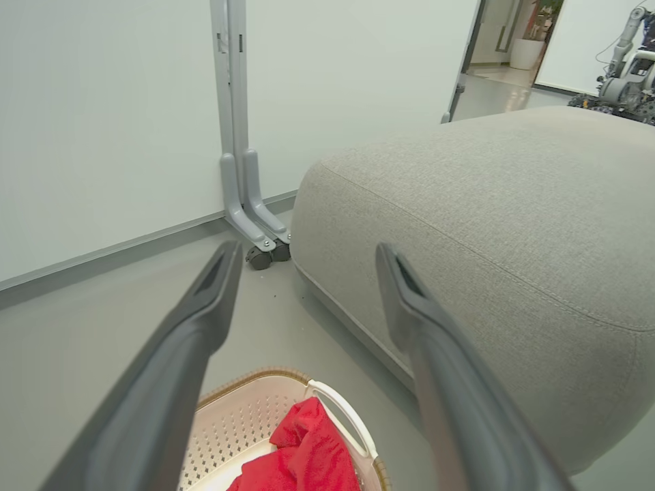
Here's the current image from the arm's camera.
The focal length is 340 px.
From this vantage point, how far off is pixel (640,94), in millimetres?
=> ~2092 millimetres
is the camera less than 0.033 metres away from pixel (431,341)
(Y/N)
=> N
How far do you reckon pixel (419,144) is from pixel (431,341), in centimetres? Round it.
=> ~59 centimetres
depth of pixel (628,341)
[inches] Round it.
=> ~13 inches
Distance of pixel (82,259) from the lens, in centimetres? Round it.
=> ~70 centimetres
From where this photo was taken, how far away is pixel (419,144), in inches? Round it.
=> ~24 inches
